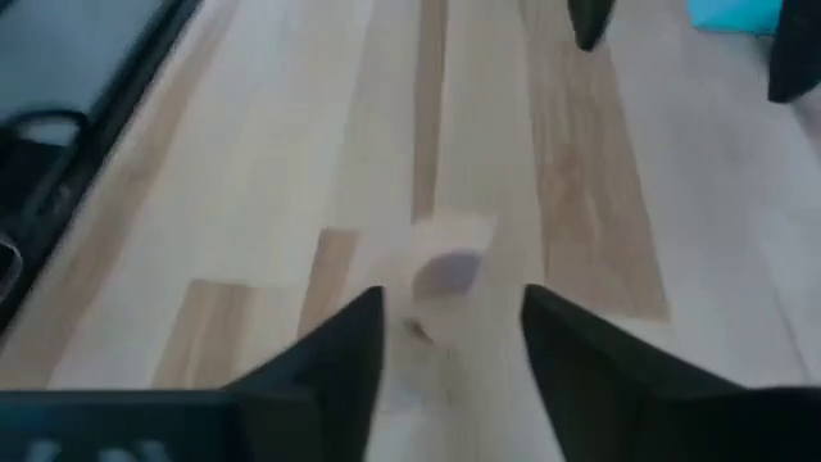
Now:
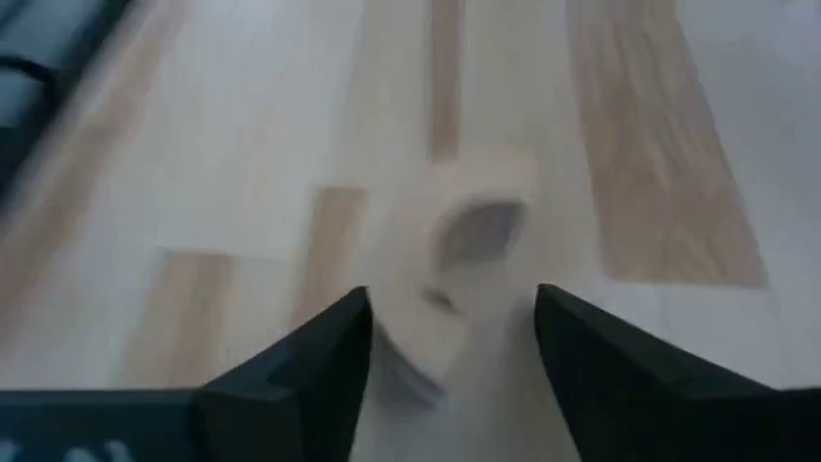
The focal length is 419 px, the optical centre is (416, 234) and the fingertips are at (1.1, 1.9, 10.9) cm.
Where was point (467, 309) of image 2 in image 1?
[438, 338]
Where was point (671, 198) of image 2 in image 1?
[601, 246]
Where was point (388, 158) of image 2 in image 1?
[376, 208]
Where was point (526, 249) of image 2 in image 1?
[486, 288]
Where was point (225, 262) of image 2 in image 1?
[244, 289]
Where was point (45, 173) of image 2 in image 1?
[89, 208]
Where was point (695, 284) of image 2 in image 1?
[616, 314]
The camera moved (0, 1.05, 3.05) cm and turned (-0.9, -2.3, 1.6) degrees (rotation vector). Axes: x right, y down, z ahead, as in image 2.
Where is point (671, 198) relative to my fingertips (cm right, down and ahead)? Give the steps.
In image 1: (601, 246)
Lens distortion: small
With the camera's turn undone = (601, 246) rotated by (0.9, 2.3, -1.6) degrees = (622, 234)
Parallax in x = 622 - 671 = -49 px
Pixels from centre = 622 - 416 = 206 px
Depth = (focal length · move right - pixels from centre · move ahead) / parallax = (419 · 0 - 206 · 3.05) / (-49) = (0 - 628.3) / (-49) = -628.3 / (-49) = 12.8 cm
Right of the camera = (x - centre x) · depth / focal length = (671 - 416) · 12.8 / 419 = 7.8 cm
Down from the camera = (y - centre y) · depth / focal length = (198 - 234) · 12.8 / 419 = -1.1 cm
From the fingertips = (right, down, depth) - fingertips = (7.8, -1.1, 12.8) - (1.1, 1.9, 10.9) = (6.7, -3.0, 1.9) cm
Between the fingers? no
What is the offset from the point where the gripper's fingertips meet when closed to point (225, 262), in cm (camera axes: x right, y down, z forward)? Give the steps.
In image 1: (244, 289)
Lens distortion: small
With the camera's turn undone = (244, 289) rotated by (0.9, 2.3, -1.6) degrees = (265, 286)
Parallax in x = 265 - 225 = 40 px
Pixels from centre = 265 - 416 = -151 px
Depth = (focal length · move right - pixels from centre · move ahead) / parallax = (419 · 0 - (-151) · 3.05) / 40 = (0 - (-460.55)) / 40 = 460.55 / 40 = 11.5 cm
Right of the camera = (x - centre x) · depth / focal length = (225 - 416) · 11.5 / 419 = -5.2 cm
Down from the camera = (y - centre y) · depth / focal length = (262 - 234) · 11.5 / 419 = 0.8 cm
From the fingertips = (right, down, depth) - fingertips = (-5.2, 0.8, 11.5) - (1.1, 1.9, 10.9) = (-6.3, -1.1, 0.6) cm
Between the fingers? no
